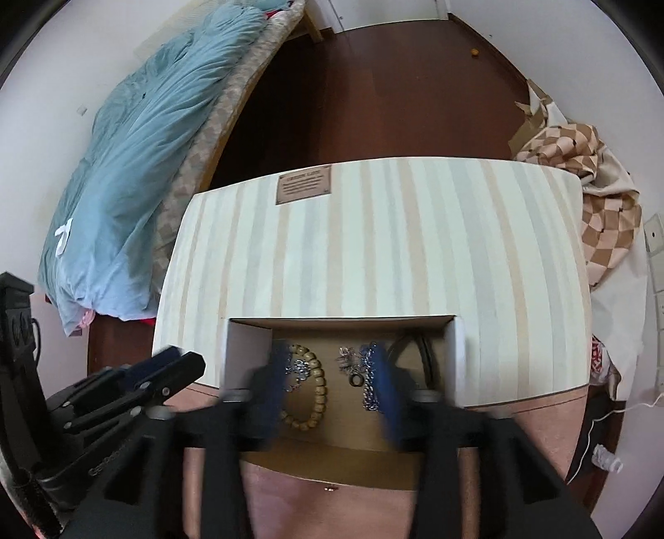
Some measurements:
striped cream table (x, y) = [373, 240]
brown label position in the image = [303, 189]
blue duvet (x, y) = [137, 174]
